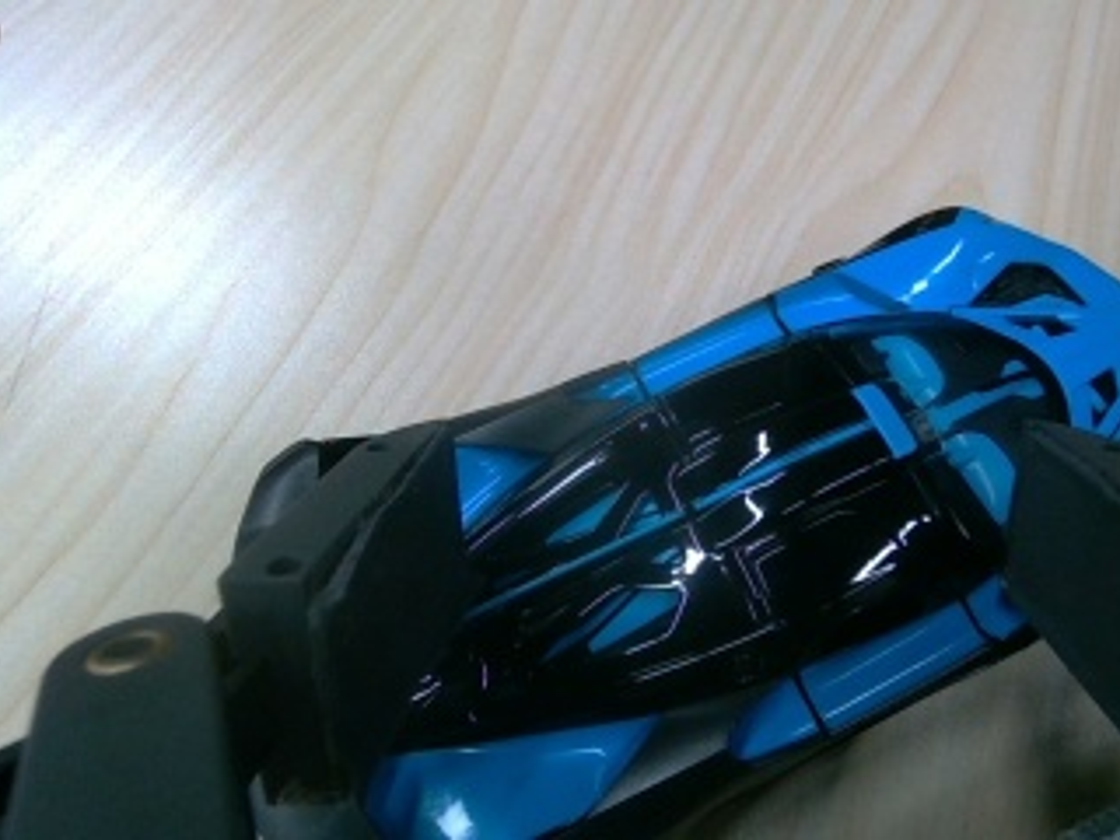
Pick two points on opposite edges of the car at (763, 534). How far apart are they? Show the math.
True span ≈ 6.1 cm
Endpoints: (680, 339), (848, 732)
Span in the image = √((848 - 680)² + (732 - 339)²) = 427 px
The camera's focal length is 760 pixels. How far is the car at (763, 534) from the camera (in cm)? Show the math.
Distance from the camera = focal length × true span / span in the image = 760 × 6.1 / 427 = 10.9 cm
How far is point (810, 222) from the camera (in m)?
0.164
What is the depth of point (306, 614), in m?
0.062
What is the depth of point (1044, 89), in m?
0.177
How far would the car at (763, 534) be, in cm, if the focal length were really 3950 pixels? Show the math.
Distance from the camera = focal length × true span / span in the image = 3950 × 6.1 / 427 = 56.4 cm
